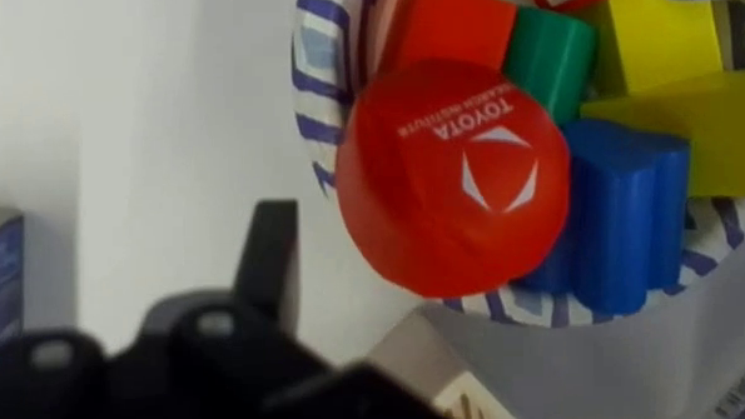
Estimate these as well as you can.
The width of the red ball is 57 mm.
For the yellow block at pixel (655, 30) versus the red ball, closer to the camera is the red ball.
